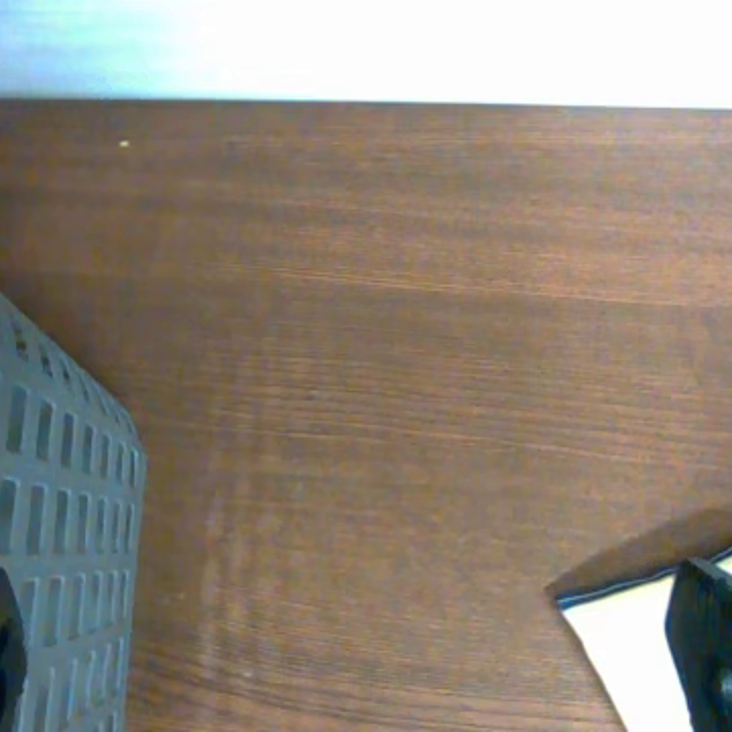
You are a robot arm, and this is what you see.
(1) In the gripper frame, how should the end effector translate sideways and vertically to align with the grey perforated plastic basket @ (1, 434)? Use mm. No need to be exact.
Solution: Left 128 mm; down 57 mm
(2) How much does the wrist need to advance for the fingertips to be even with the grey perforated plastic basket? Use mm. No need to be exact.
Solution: 136 mm
